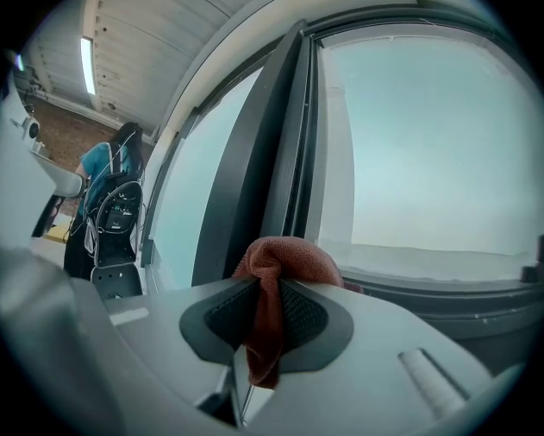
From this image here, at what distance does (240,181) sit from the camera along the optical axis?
0.138 metres

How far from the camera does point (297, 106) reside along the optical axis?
0.153m

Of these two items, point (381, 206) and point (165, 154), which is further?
point (165, 154)

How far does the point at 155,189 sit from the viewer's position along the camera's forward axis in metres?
1.279

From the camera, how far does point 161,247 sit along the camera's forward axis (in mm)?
850

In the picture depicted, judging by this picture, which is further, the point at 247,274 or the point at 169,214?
the point at 169,214

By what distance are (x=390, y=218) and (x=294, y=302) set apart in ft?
0.513

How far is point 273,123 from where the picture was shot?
0.509 ft

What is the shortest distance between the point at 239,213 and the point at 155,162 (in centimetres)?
269.8

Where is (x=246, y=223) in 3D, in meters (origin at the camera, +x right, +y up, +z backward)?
(-0.027, -0.006, -0.138)

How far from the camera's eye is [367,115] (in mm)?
165

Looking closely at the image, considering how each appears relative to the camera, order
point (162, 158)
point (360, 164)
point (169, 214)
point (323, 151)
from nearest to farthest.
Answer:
point (360, 164), point (323, 151), point (169, 214), point (162, 158)

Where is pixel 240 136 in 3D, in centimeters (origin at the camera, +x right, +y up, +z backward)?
(-4.6, 11.7, -16.6)

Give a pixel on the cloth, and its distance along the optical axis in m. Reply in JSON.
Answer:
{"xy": [284, 255], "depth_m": 0.097}

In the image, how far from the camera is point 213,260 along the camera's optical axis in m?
0.140

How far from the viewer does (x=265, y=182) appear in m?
0.150

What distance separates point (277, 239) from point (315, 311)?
0.184ft

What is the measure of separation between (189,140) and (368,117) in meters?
1.442
